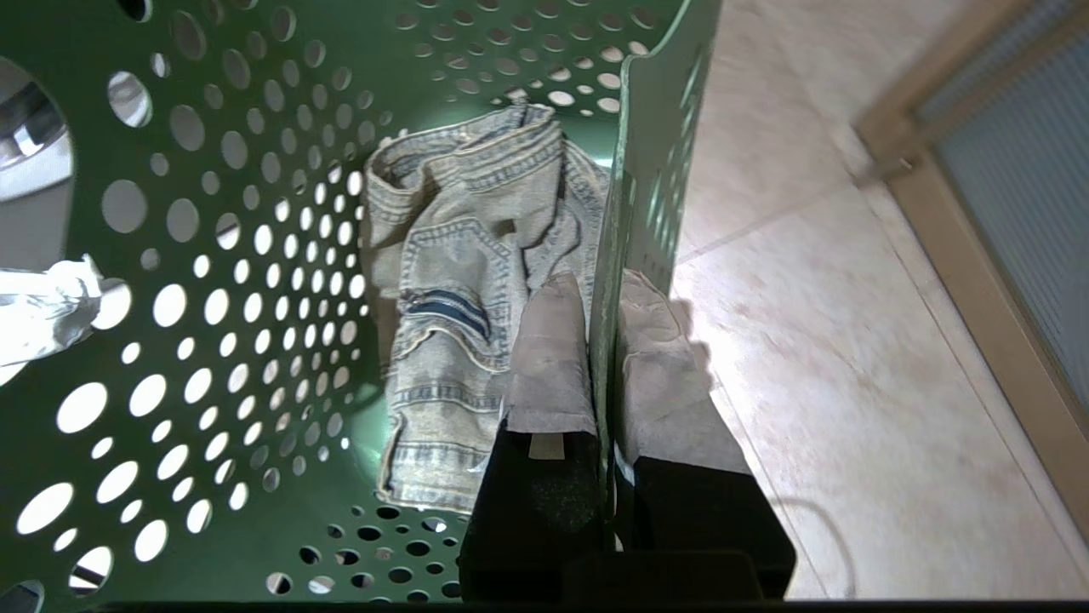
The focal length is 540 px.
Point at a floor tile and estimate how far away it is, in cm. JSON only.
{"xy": [894, 475], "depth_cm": 81.8}
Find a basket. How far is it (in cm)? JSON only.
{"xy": [194, 428], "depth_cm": 23.2}
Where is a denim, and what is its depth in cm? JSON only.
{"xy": [486, 190], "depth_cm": 37.6}
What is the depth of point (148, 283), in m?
0.204
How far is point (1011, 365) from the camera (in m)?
0.808
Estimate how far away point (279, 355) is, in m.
0.282
